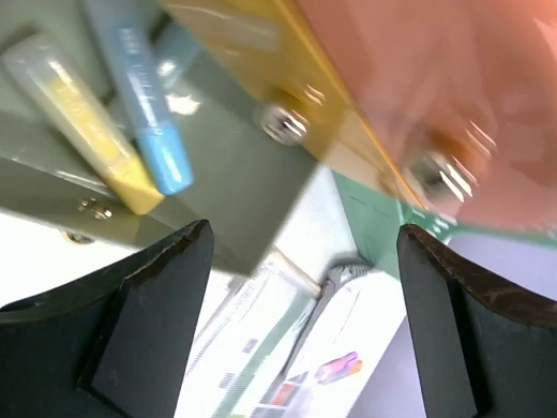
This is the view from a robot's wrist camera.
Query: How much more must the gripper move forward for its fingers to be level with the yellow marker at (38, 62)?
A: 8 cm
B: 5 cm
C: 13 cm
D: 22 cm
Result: A
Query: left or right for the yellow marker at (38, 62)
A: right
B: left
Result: B
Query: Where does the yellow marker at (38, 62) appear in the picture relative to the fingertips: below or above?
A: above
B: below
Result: A
